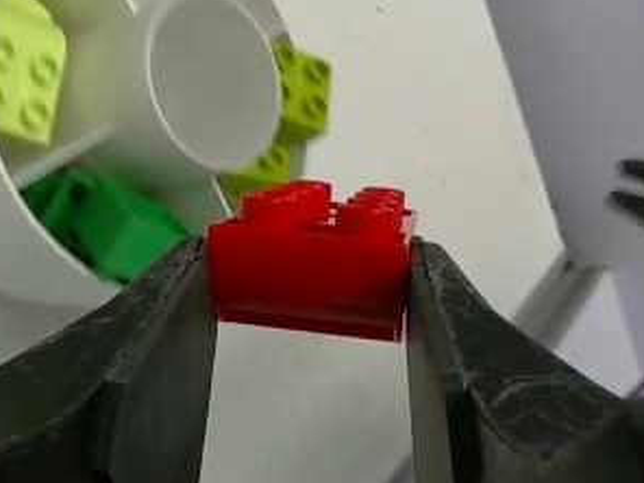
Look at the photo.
Does moving the red brick near (x=312, y=262) to where the lime brick near (x=22, y=59) is mean moving it farther from the camera or closer to the camera?
Answer: Farther
Hey, in this wrist-cam shot, is the dark green brick near (x=109, y=225) down or up from the lime brick near (x=22, y=59)?
Answer: Down
For moving the red brick near (x=312, y=262) to the lime brick near (x=22, y=59), state the direction in the image: up or down.
Answer: Up
In the picture, is the red brick near (x=312, y=262) further left or further right than the dark green brick near (x=109, y=225)?
Answer: Right
Where the lime brick near (x=22, y=59) is the reference, is the red brick near (x=312, y=262) right or left of it in the photo?
Answer: Right
